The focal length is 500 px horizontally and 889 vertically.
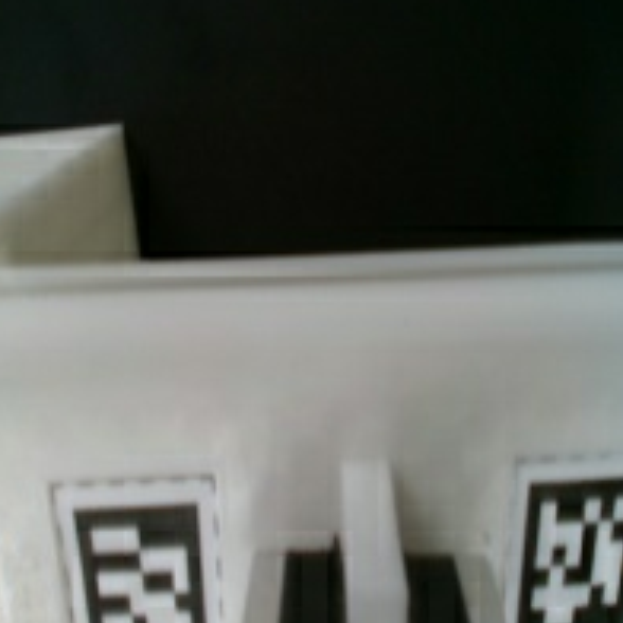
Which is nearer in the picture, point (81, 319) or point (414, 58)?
point (81, 319)

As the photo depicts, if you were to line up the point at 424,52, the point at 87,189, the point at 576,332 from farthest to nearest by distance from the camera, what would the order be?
the point at 424,52 → the point at 87,189 → the point at 576,332

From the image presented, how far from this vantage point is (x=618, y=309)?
0.07 meters

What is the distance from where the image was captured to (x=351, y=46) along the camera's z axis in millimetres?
119

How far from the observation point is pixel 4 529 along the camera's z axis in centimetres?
7.5

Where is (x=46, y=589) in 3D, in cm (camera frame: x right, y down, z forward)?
(-4.0, 2.3, 7.7)

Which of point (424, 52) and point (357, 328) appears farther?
point (424, 52)

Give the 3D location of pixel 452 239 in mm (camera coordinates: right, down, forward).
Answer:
(36, -10, 126)

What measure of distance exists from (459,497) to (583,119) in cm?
7.3

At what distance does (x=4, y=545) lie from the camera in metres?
0.07

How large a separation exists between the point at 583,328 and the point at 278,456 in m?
0.04

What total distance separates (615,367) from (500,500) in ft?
0.06

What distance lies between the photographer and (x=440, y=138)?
12.1 cm

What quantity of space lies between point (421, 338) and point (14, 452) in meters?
0.06

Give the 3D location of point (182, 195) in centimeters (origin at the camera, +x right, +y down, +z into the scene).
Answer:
(-3.3, -1.7, 13.2)

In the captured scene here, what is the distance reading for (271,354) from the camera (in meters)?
0.07

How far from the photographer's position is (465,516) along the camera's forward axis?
0.07 meters

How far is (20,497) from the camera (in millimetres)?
74

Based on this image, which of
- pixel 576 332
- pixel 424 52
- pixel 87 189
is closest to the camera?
pixel 576 332

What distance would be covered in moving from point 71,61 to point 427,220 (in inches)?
3.60

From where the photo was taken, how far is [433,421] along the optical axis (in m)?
0.07

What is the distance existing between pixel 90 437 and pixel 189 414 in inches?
0.55

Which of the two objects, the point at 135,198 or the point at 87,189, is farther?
the point at 135,198
